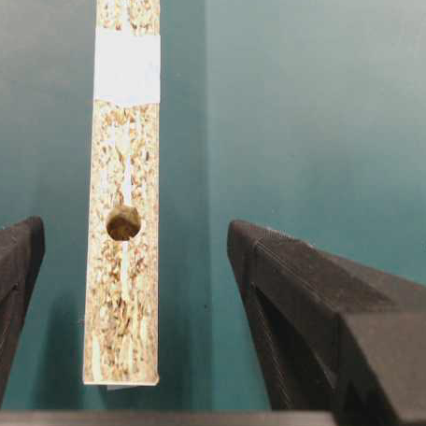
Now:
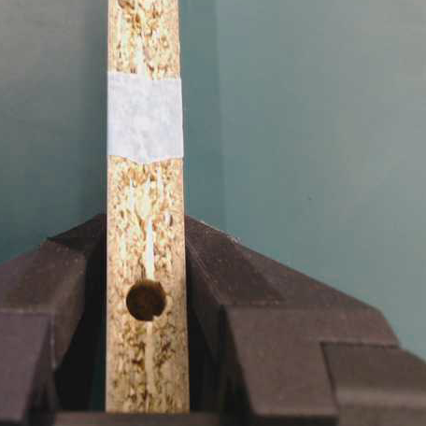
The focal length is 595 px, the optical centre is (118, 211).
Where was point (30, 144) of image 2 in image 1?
[38, 108]
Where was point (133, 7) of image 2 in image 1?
out of view
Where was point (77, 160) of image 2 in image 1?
[81, 122]
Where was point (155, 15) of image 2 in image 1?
out of view
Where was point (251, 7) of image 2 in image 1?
out of view
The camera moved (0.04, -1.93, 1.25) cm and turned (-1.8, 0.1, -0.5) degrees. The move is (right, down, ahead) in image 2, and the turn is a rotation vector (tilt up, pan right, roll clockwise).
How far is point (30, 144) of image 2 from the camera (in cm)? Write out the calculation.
In image 1: (38, 108)
Lens distortion: small
Without the rotation = (38, 108) rotated by (1.8, -0.1, 0.5) degrees = (37, 88)
Shift in y = 88 − 144 = -56 px
Pixels from centre = 88 − 211 = -123 px
Depth = (focal length × move down − pixels from centre × move ahead) ÷ shift = (595 × (-1.93) − (-123) × 1.25) ÷ (-56) = (-1148.35 − (-153.75)) ÷ (-56) = -994.6 ÷ (-56) = 17.8 cm
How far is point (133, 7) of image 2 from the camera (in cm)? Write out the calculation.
In image 1: out of view, so can't triangulate
Estimated depth ≈ 14.7 cm
